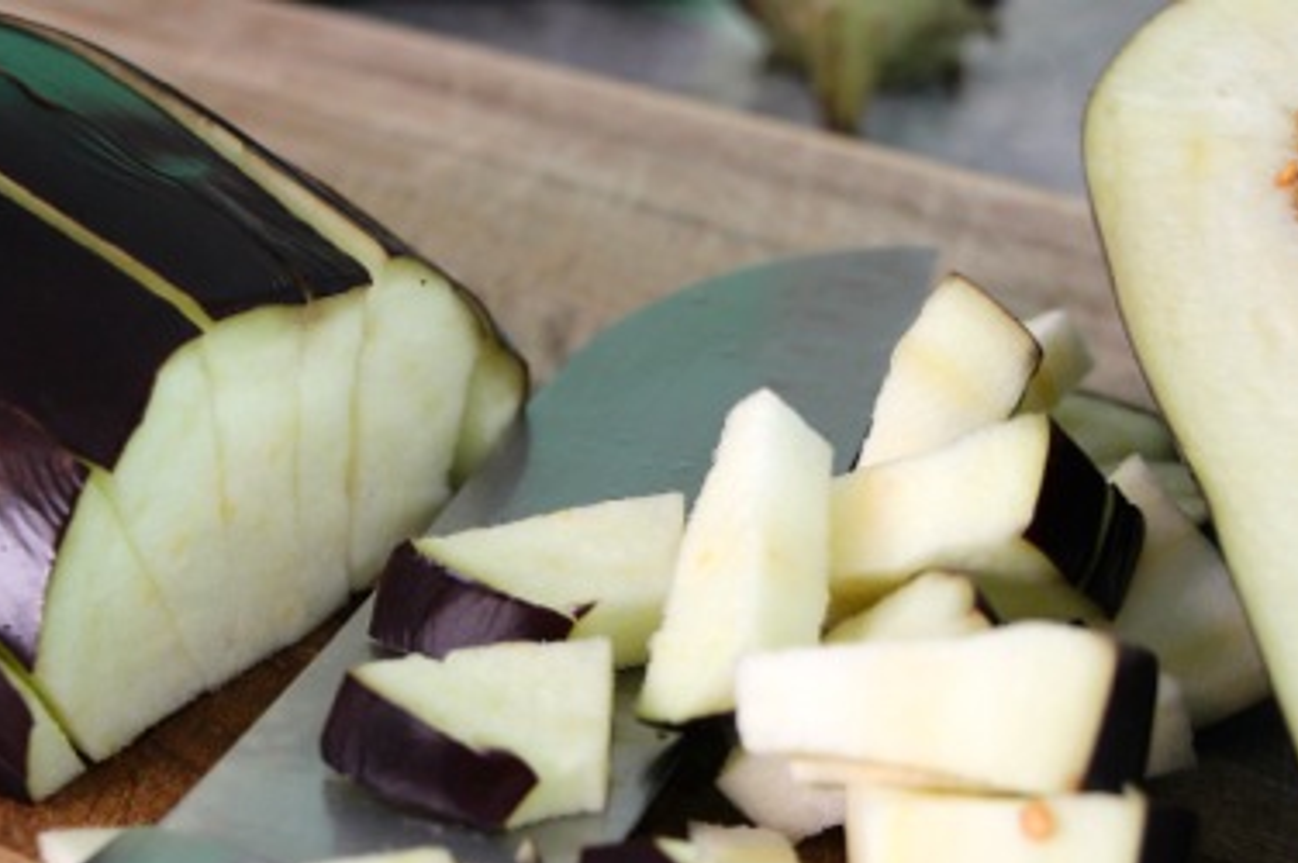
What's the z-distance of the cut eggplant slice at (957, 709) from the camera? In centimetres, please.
~27.8 cm
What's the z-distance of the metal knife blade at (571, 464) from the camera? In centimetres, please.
~33.7 cm
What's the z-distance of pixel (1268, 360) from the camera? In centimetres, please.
~30.2 cm
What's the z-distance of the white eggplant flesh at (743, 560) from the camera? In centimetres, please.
~29.6 cm
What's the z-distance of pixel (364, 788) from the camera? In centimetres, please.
~29.6 cm
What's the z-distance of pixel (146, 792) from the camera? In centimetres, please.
~31.1 cm
